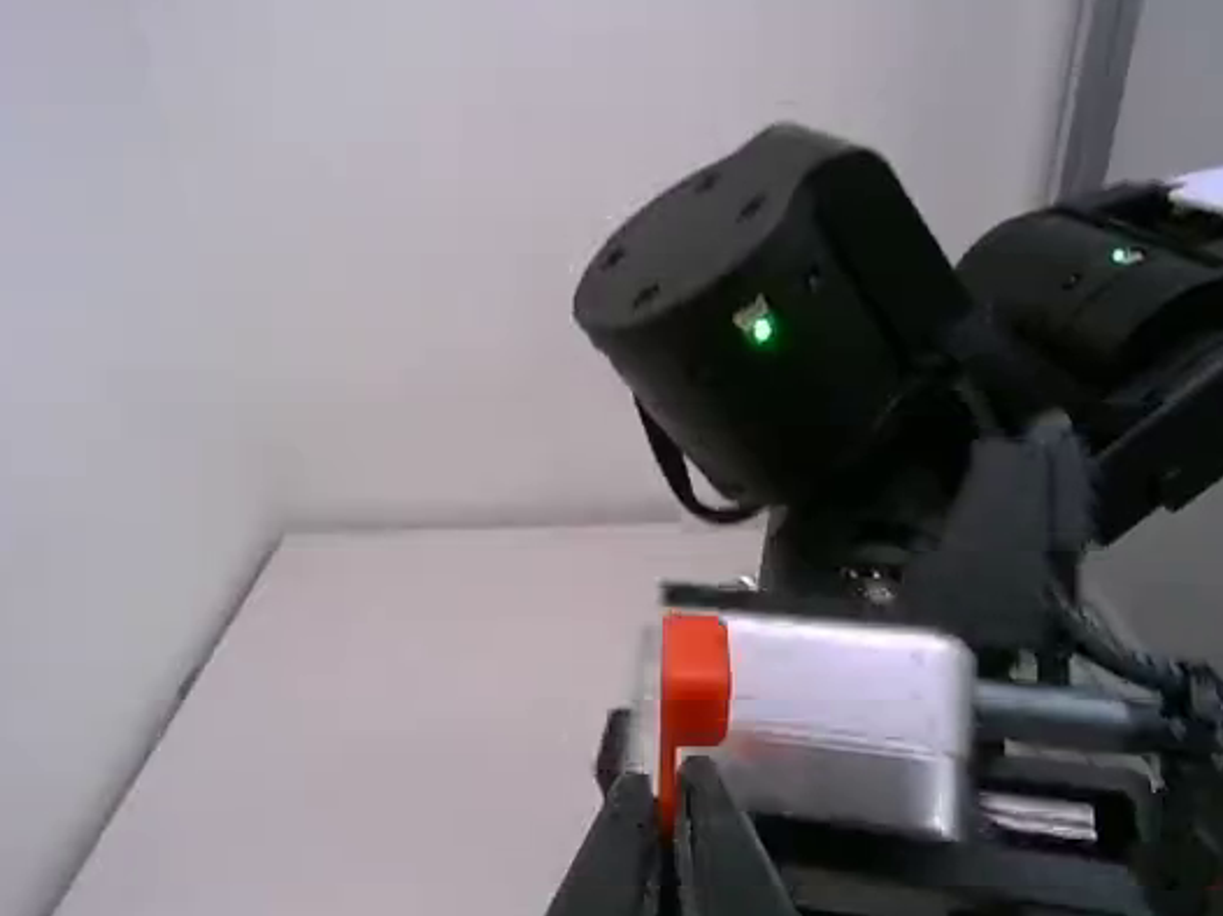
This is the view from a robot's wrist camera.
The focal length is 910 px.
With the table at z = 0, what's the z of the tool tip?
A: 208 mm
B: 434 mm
B
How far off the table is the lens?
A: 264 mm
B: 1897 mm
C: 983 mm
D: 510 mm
D
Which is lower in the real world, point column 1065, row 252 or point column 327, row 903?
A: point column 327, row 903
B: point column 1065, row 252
A
